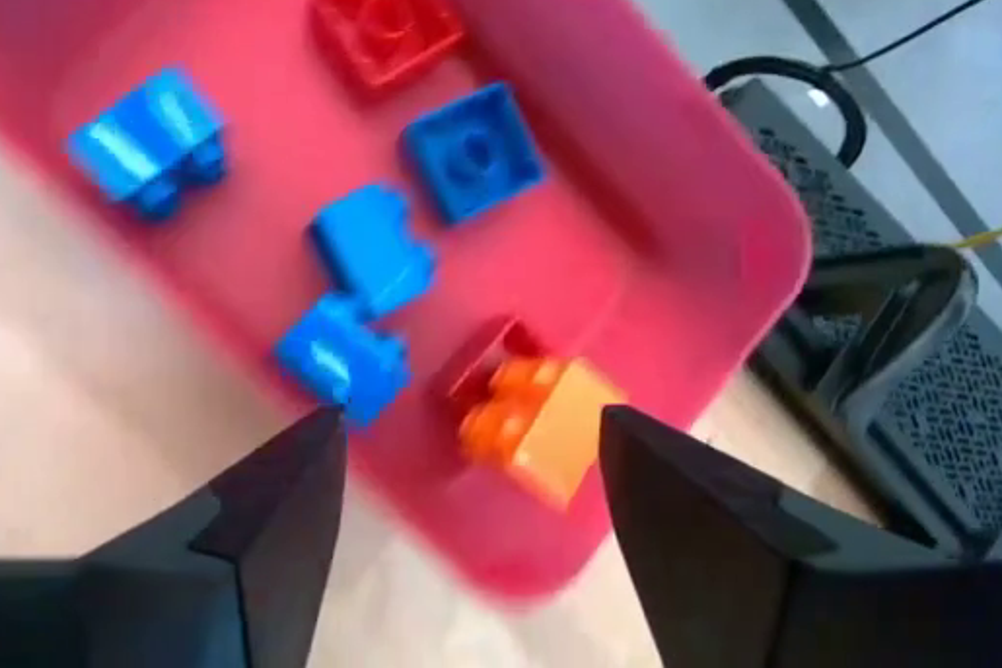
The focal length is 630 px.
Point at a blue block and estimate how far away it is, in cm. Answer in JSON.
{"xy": [469, 145], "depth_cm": 18.3}
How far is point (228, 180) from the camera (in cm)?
18.3
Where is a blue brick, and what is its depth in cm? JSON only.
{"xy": [343, 359], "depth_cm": 16.3}
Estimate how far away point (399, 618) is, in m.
0.194
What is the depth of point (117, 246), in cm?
17.7
